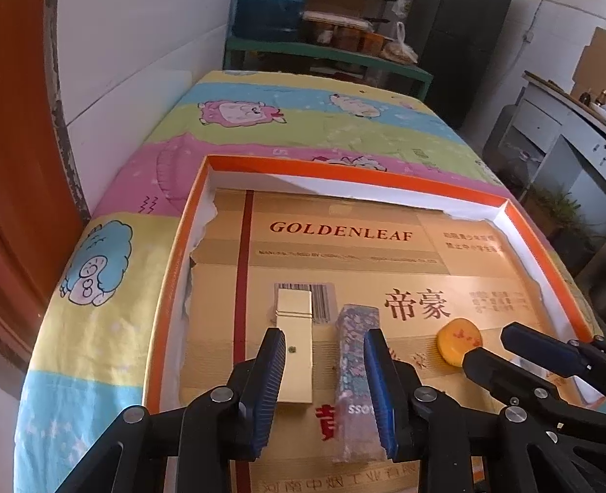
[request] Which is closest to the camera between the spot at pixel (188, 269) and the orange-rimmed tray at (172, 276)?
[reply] orange-rimmed tray at (172, 276)
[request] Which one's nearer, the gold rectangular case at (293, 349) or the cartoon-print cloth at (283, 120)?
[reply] gold rectangular case
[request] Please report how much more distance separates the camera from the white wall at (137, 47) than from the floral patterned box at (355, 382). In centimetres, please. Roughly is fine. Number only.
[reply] 11
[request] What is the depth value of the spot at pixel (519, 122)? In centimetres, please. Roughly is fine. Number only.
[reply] 116
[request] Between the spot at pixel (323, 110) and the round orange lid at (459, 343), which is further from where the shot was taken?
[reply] spot at pixel (323, 110)
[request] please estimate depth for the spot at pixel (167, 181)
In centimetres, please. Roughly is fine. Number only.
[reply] 24
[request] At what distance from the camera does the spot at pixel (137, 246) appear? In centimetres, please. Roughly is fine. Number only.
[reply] 19
